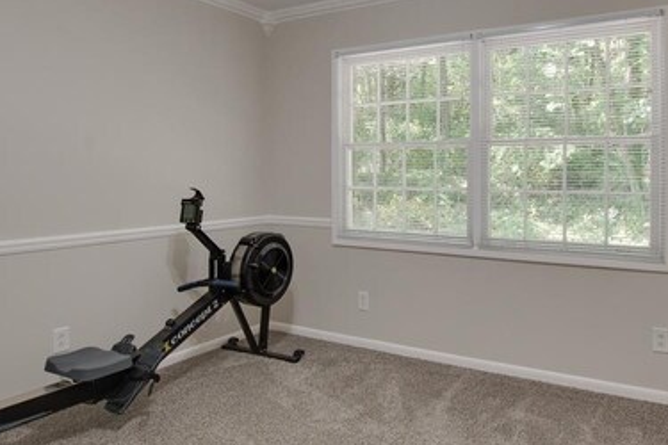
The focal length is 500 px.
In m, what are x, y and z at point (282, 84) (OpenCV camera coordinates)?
(-0.37, -1.09, 4.00)

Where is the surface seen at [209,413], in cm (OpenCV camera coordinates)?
(-60, 97, 286)

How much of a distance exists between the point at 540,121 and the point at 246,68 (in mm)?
2281

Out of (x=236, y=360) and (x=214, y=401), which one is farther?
(x=236, y=360)

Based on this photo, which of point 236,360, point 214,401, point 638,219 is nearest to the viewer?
point 638,219

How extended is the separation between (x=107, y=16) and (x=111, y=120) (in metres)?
0.60

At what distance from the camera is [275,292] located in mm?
3423

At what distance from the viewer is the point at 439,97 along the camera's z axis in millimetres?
3261

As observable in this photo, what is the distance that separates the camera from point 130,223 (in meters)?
3.38

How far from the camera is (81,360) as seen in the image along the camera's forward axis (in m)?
2.75

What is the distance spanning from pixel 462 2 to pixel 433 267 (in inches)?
68.8

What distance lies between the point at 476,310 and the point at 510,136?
113cm

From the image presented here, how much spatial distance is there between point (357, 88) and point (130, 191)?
164 centimetres

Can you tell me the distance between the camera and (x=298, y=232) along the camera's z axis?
13.2 feet

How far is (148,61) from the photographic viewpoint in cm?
336

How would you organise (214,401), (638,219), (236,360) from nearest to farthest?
(638,219)
(214,401)
(236,360)

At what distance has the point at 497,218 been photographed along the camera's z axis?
10.1ft

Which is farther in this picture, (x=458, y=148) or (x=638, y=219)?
(x=458, y=148)

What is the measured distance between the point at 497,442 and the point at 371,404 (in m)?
0.72

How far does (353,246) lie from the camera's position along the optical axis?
145 inches

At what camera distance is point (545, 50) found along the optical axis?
2.77 metres

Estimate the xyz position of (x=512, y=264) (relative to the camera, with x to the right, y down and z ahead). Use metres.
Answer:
(1.11, 0.26, 2.98)

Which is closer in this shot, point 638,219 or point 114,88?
point 638,219
